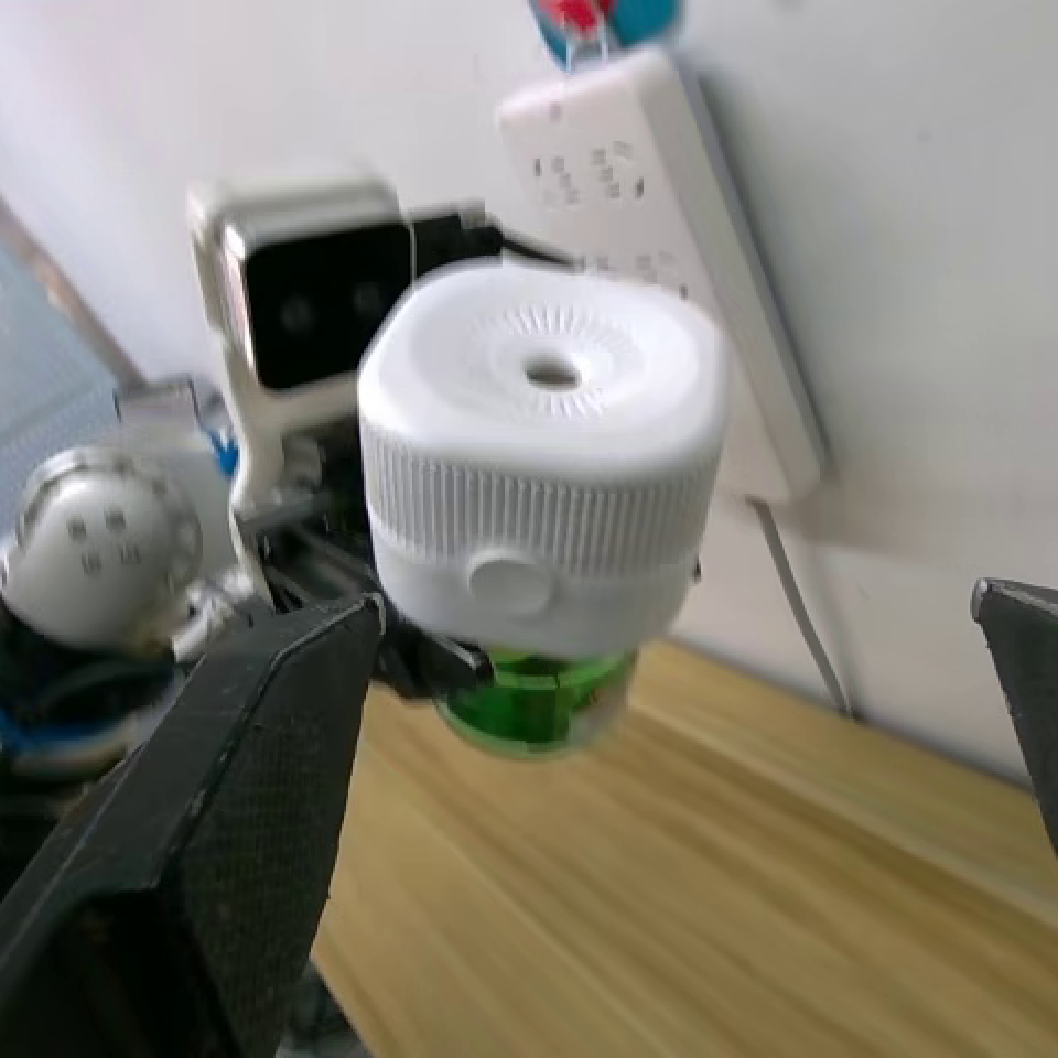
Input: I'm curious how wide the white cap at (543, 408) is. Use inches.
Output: 1.8
